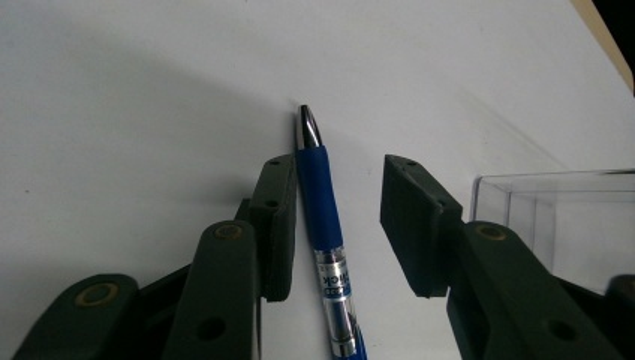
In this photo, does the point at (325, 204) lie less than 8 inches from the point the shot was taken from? Yep.
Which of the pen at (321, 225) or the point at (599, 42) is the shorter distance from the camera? The pen at (321, 225).
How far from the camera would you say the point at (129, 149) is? Approx. 3.8 inches.
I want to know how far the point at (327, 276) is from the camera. Approx. 5.0 inches.
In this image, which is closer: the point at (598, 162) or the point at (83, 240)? The point at (83, 240).
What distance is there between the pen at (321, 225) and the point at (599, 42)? Approx. 19.2 inches.
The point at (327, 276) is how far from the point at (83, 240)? Approx. 3.2 inches.
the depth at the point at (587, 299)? Approx. 2.4 inches.
